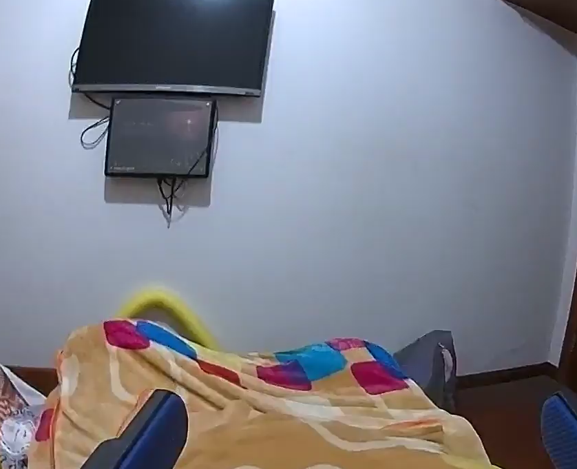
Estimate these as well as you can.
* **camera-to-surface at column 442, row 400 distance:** 1.50 metres
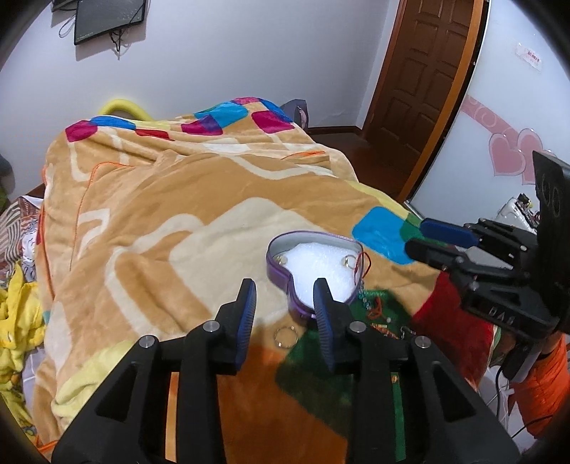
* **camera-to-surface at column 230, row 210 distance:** 0.27 metres
